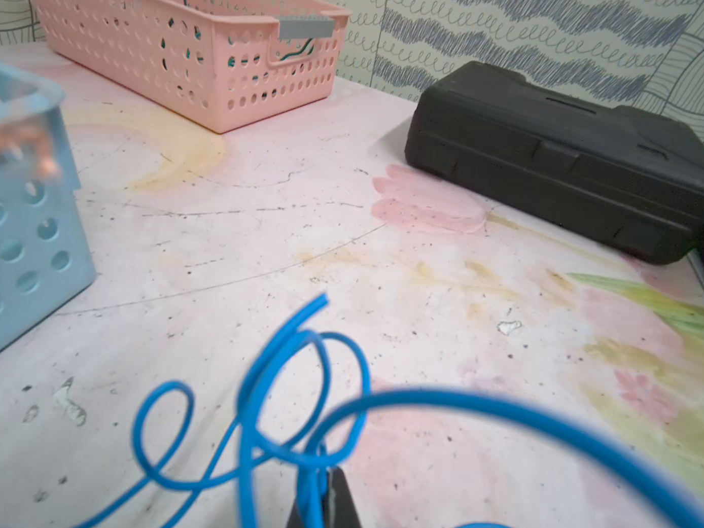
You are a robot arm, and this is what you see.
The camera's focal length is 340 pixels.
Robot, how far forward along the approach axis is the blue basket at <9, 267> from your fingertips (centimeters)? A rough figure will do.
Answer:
5 cm.
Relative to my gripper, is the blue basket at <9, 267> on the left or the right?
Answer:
Left.
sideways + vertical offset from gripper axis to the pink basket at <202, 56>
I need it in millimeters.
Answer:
94 mm to the left; 124 mm up.
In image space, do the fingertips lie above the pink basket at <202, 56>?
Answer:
No.
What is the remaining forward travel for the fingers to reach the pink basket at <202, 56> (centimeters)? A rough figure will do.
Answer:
26 cm.
